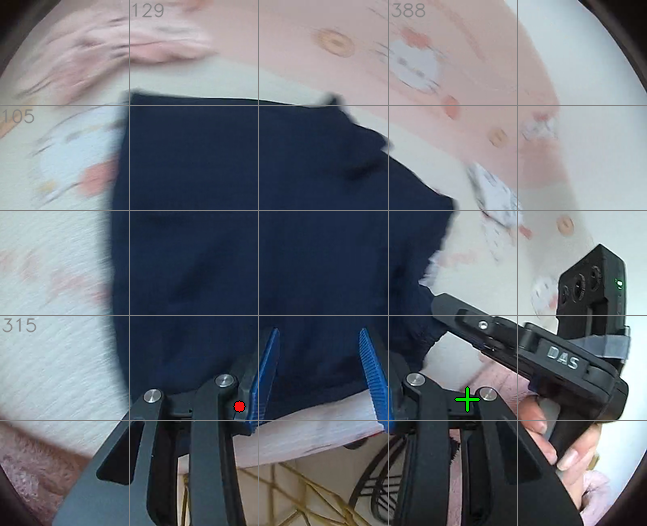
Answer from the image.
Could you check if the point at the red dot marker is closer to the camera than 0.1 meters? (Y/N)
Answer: Y
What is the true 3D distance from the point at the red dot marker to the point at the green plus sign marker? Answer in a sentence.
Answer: A straight line from the point at the red dot marker to the point at the green plus sign marker would be 0.073 meters long.
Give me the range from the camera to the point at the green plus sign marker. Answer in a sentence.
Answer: The distance between the lens and the point at the green plus sign marker is 0.063 meters.
